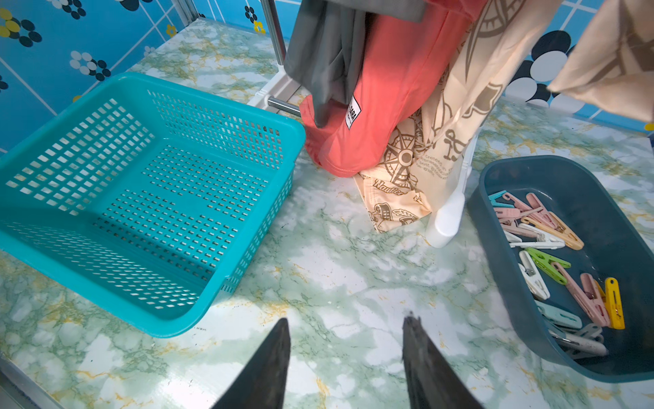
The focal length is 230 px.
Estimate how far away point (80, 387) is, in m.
0.259
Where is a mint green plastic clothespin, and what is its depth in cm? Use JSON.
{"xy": [541, 259], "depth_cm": 31.6}
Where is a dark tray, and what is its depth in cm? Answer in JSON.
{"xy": [603, 217], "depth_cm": 30.9}
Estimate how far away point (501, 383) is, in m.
0.265
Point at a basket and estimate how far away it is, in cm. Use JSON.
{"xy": [146, 186], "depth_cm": 38.6}
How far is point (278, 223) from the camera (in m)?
0.359
